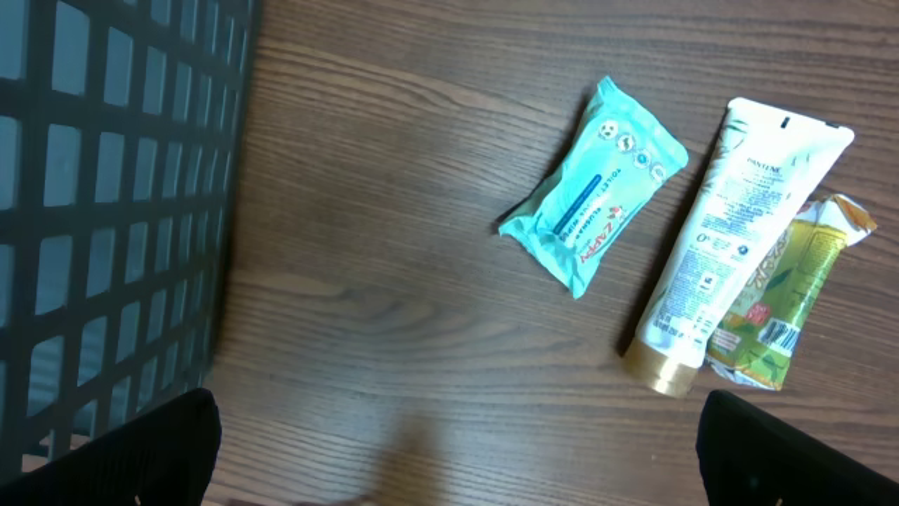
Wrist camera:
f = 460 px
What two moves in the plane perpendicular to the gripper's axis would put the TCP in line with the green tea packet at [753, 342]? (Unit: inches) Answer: Move the gripper 8.0 inches right and 4.5 inches down.
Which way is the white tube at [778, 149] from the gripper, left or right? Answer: Right, no doubt.
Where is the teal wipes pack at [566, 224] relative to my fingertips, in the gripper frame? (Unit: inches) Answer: The TCP reaches the teal wipes pack at [566, 224] after a tool-frame translation of 3.1 inches right, 1.8 inches down and 8.5 inches forward.
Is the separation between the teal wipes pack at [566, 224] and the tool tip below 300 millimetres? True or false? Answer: true
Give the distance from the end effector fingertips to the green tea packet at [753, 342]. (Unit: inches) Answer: Estimated at 11.5 inches.
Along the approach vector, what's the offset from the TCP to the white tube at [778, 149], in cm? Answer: The white tube at [778, 149]: 23.8 centimetres.
